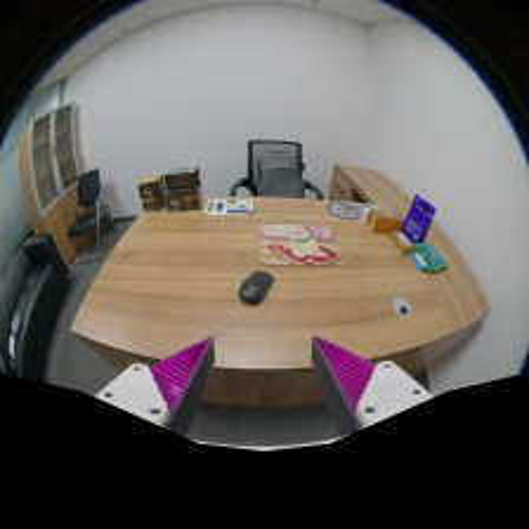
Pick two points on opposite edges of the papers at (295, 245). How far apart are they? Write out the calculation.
Physical size ≈ 25.4 cm
Opposite edges: (260, 245), (336, 245)
Apparent size = 336 − 260 = 76 px
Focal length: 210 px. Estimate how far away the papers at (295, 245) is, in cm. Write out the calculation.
Depth = focal length × physical size ÷ apparent size = 210 × 25.4 ÷ 76 = 70.2 cm
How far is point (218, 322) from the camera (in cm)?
44.6
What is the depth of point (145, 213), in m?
0.794
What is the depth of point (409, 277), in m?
0.572
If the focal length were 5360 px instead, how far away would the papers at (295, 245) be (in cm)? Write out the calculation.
Depth = focal length × physical size ÷ apparent size = 5360 × 25.4 ÷ 76 = 1791.4 cm
